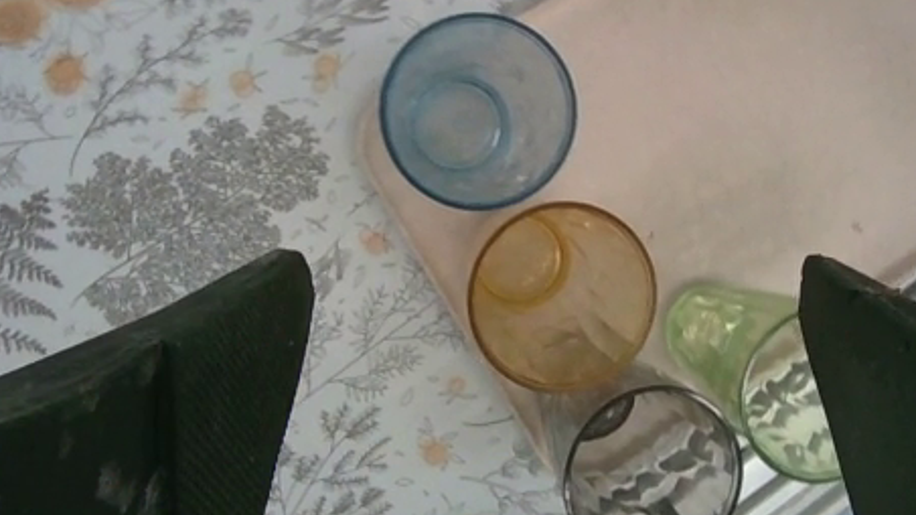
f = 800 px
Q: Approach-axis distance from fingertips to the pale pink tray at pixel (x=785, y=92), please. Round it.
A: 29 cm.
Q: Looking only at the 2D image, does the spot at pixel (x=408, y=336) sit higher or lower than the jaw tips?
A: Lower.
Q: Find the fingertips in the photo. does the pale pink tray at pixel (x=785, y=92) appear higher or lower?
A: Higher.
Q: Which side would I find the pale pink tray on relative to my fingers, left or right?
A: Right.
